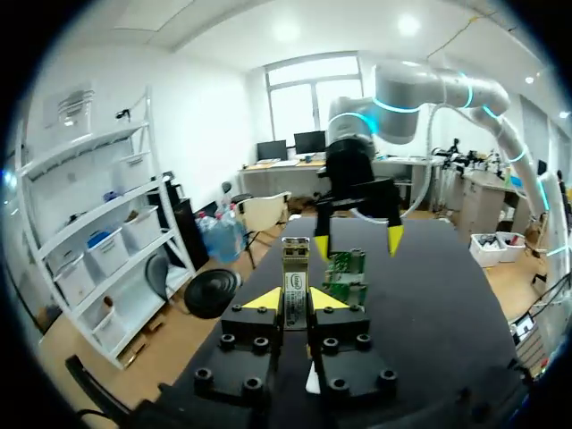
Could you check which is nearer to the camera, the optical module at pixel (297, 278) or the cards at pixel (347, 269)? The optical module.
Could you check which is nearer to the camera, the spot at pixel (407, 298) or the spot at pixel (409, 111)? The spot at pixel (409, 111).
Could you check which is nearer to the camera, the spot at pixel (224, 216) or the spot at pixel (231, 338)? The spot at pixel (231, 338).
